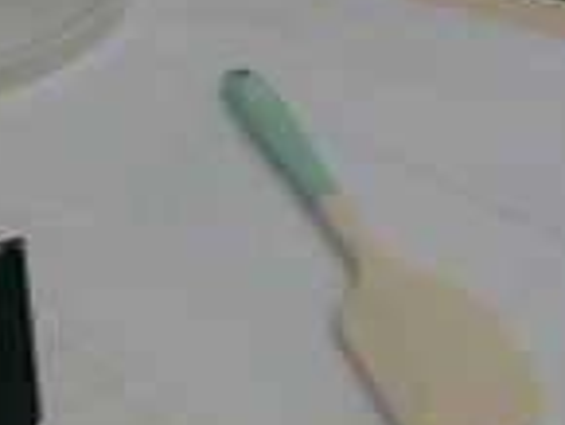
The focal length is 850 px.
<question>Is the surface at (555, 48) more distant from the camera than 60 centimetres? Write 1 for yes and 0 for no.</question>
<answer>0</answer>
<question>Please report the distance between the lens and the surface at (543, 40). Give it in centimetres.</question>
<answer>37.8</answer>
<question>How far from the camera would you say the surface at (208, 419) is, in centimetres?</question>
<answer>20.3</answer>
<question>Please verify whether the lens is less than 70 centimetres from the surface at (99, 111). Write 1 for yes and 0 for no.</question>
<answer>1</answer>
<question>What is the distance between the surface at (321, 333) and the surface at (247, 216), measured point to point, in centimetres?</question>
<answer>6.1</answer>
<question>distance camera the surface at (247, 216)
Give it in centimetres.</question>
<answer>27.4</answer>
